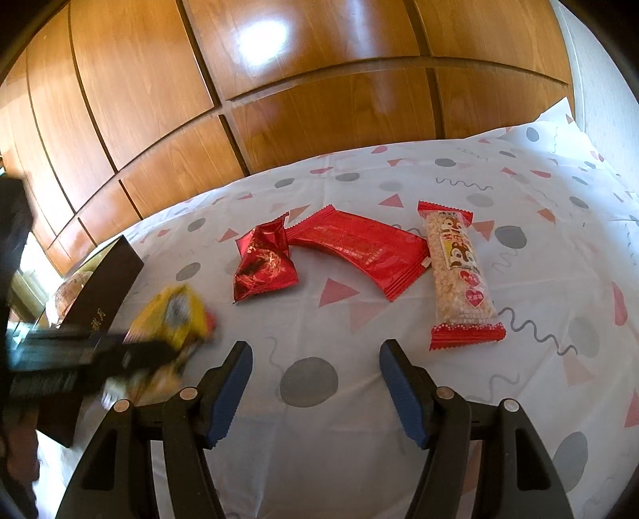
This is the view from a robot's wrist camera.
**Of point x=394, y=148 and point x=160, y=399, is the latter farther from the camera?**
nope

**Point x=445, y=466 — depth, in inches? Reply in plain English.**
Around 1.6 inches.

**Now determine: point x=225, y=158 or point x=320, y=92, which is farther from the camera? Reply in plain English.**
The farther one is point x=225, y=158.

